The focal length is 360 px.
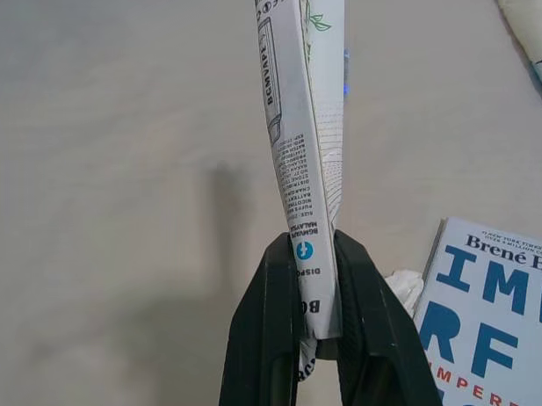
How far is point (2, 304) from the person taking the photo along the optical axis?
26.2cm

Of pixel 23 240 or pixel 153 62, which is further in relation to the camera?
pixel 153 62

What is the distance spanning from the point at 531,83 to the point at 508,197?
212 mm

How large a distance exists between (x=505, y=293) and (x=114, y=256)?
0.311m

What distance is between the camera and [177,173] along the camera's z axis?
33.7 centimetres

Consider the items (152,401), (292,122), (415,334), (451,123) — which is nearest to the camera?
(415,334)

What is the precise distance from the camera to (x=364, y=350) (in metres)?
0.066

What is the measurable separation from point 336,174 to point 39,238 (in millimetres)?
287

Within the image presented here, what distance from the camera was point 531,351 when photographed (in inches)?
9.54

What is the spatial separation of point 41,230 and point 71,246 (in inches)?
1.29

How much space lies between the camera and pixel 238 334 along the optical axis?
6.9 cm

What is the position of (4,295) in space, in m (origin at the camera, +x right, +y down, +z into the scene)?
(-0.201, 0.070, 0.265)

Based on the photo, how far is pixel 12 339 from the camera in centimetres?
24.9

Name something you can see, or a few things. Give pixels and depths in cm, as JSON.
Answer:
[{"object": "white printed packet", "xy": [303, 123], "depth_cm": 9.3}]

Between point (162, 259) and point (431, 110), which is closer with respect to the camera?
point (162, 259)

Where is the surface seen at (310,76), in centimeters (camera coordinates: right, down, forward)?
(1.1, -3.5, 9.8)

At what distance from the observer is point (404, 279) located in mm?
272

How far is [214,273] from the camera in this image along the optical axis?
11.04 inches
